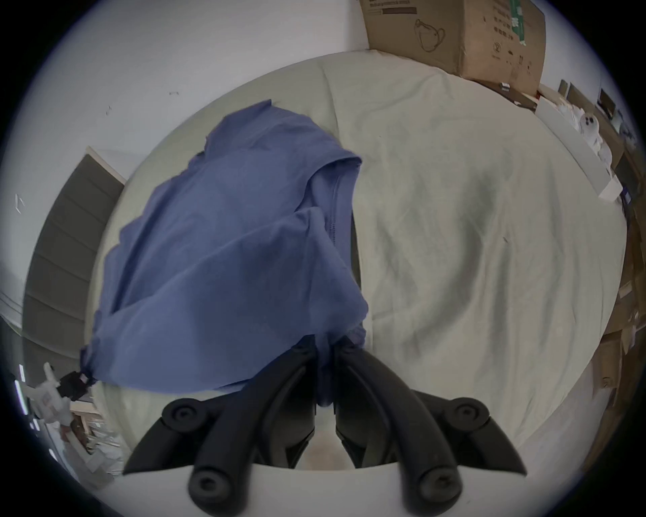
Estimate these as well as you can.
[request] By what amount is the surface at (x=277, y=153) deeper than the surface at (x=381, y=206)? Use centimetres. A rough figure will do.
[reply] 6
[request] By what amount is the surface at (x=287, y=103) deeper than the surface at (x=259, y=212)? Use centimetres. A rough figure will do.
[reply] 10
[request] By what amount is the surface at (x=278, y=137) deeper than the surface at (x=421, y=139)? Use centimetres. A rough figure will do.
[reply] 5
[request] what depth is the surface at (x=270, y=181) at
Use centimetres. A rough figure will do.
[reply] 20
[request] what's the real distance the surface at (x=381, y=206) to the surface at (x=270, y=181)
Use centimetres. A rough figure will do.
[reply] 13
